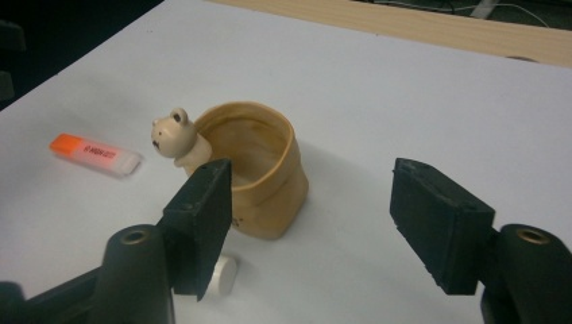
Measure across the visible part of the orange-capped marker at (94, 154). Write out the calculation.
Real size ~ 2.4 cm
Edges: (91, 165), (98, 143)
Apparent size = sqrt((98 - 91)**2 + (165 - 143)**2) = 23 px
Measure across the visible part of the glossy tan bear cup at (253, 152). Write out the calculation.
Real size ~ 9.7 cm
Edges: (234, 102), (284, 231)
Apparent size = sqrt((284 - 234)**2 + (231 - 102)**2) = 138 px
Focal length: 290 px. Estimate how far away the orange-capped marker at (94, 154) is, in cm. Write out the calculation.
Depth = focal length * real size / apparent size = 290 * 2.4 / 23 = 30.3 cm
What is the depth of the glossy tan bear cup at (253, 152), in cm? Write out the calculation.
Depth = focal length * real size / apparent size = 290 * 9.7 / 138 = 20.4 cm
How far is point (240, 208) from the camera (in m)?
0.178
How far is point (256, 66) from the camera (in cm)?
35.4
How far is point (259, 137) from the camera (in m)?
0.221
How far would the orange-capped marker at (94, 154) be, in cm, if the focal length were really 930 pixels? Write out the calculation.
Depth = focal length * real size / apparent size = 930 * 2.4 / 23 = 97.0 cm
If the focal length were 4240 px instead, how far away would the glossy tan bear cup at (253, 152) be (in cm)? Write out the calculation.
Depth = focal length * real size / apparent size = 4240 * 9.7 / 138 = 298.0 cm
